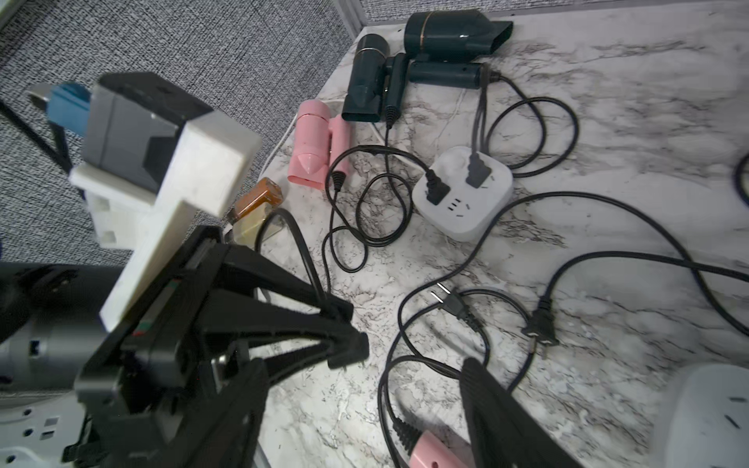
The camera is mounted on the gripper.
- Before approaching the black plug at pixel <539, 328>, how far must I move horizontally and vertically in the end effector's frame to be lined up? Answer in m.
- Right by 0.159 metres / down by 0.097 metres.
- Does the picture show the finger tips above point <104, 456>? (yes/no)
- Yes.
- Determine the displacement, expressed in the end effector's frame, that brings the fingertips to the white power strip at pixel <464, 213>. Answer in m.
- Right by 0.115 metres / down by 0.037 metres / forward by 0.222 metres.
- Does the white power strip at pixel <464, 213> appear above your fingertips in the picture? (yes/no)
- Yes.
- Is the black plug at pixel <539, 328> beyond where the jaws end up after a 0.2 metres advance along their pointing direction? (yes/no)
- No.
